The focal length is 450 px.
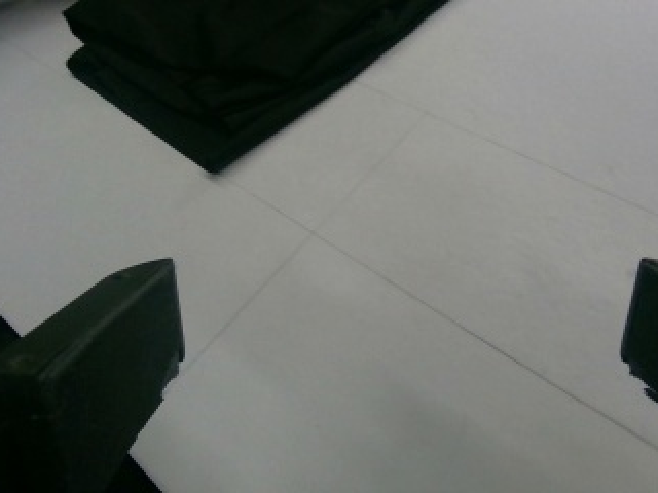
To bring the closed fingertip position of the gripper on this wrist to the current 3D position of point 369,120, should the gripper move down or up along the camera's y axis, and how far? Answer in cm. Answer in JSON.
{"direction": "up", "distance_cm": 7.3}

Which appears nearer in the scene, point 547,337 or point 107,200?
point 547,337

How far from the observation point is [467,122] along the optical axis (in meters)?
0.227

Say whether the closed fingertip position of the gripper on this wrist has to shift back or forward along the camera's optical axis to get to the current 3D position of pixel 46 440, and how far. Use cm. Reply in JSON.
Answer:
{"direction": "back", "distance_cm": 5.5}

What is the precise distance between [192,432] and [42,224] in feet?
0.438

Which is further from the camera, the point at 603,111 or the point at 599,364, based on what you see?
the point at 603,111

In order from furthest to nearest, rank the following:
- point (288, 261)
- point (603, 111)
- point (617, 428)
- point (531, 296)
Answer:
point (603, 111) > point (288, 261) > point (531, 296) > point (617, 428)

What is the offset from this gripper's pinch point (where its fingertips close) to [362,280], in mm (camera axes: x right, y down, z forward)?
(-2, 8, 76)

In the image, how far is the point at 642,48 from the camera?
0.242 meters

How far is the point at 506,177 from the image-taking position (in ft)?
0.676

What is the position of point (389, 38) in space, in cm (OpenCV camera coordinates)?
(3.6, -12.3, 26.0)

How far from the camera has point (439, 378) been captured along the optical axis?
0.162 m

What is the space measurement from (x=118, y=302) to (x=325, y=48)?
0.211m

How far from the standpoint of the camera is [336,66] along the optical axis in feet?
0.812

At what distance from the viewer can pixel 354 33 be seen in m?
0.252

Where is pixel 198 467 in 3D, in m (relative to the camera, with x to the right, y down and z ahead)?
(-0.045, 0.077, 0.157)

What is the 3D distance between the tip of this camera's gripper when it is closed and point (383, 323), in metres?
0.069

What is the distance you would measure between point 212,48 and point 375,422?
221 mm

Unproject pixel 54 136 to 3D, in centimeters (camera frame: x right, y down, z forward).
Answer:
(-15.3, -6.2, 25.9)

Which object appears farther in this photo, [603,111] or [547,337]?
[603,111]

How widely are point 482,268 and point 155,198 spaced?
15.8 centimetres

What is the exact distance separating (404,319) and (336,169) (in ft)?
0.277

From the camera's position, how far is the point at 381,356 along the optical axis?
169 mm

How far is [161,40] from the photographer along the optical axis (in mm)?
269

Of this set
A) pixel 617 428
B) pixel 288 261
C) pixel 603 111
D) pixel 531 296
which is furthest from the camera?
pixel 603 111

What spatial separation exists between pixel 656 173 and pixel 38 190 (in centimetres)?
30.5

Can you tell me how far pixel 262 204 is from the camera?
215 millimetres
